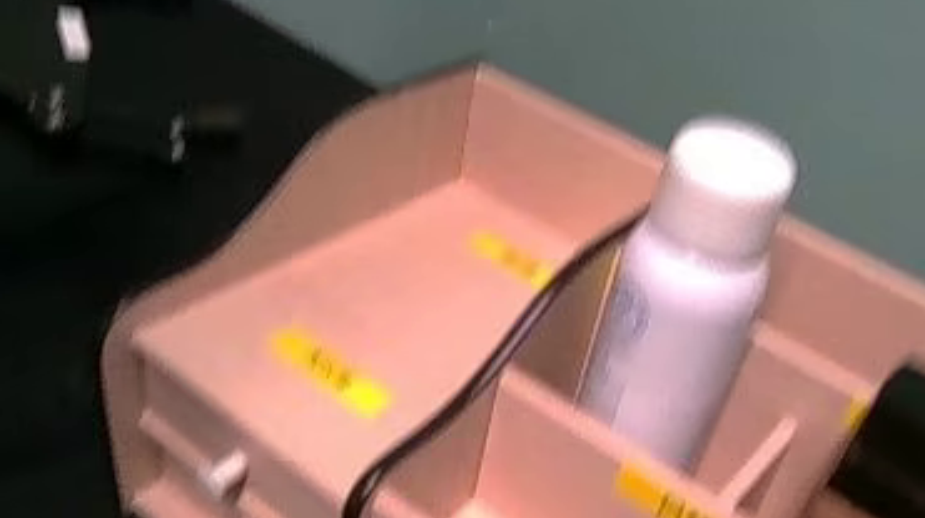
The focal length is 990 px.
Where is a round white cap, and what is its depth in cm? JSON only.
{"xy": [726, 180], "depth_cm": 25.7}
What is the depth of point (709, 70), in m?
0.526
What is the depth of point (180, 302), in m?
0.338
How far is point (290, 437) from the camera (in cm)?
30.5
